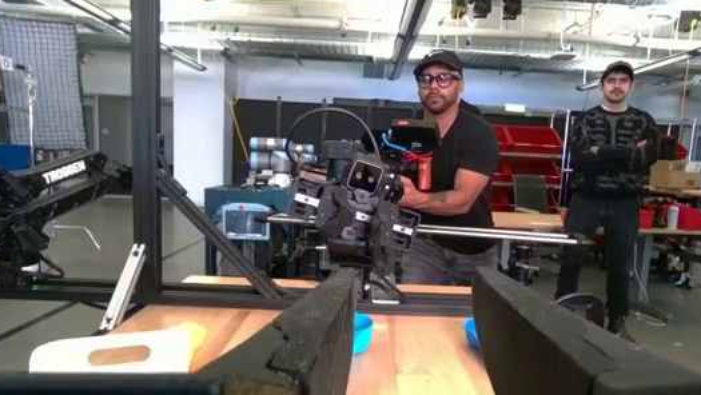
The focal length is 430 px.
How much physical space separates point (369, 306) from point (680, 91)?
5418mm

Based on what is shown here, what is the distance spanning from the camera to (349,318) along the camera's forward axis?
8.8 cm

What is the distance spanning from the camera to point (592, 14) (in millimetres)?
4032

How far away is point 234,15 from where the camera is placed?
451.9 cm

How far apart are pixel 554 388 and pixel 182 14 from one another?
5.109 meters

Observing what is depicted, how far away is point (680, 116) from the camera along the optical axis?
458.8 cm

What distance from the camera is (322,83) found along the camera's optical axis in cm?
496.9

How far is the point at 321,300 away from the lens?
84 millimetres

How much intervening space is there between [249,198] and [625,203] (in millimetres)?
2191

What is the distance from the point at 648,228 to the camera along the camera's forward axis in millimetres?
2857

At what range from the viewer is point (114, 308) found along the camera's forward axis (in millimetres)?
687

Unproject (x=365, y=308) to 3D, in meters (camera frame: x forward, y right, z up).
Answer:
(0.767, 0.027, -0.199)

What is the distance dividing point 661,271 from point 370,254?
4.100m

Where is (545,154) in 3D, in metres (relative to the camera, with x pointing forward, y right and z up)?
(3.801, 1.745, 0.388)

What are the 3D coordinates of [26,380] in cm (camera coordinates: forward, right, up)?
(3.6, -2.7, -1.5)

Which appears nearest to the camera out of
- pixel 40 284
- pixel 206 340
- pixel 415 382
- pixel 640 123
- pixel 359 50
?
pixel 415 382

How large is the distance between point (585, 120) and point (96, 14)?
14.207 ft

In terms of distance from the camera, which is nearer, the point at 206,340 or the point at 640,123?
the point at 206,340

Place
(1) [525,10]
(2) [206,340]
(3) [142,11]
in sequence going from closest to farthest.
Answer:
(2) [206,340], (3) [142,11], (1) [525,10]

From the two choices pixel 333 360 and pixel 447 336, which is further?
pixel 447 336

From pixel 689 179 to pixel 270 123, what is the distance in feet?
11.420

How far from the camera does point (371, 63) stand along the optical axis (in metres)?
4.952

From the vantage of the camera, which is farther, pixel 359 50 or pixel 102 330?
pixel 359 50
